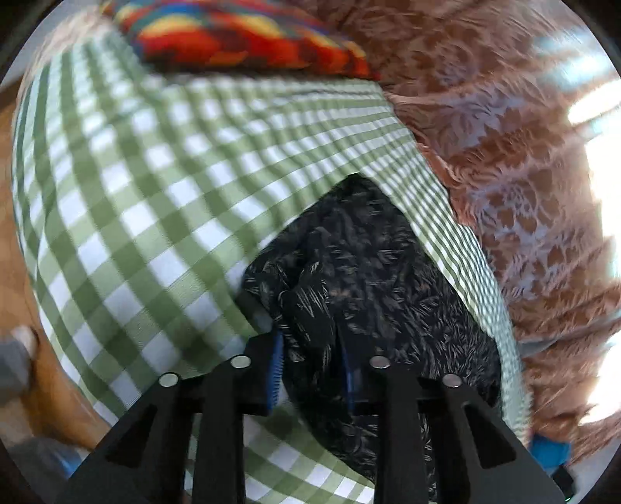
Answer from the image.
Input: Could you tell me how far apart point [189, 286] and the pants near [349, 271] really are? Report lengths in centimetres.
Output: About 10.2 centimetres
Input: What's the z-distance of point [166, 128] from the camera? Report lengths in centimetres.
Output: About 12.1 centimetres
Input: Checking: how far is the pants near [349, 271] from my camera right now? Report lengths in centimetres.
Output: About 16.2 centimetres
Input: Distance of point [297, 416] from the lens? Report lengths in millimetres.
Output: About 115 millimetres
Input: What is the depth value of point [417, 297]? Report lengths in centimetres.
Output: About 19.5 centimetres
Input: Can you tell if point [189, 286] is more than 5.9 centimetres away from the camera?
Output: Yes
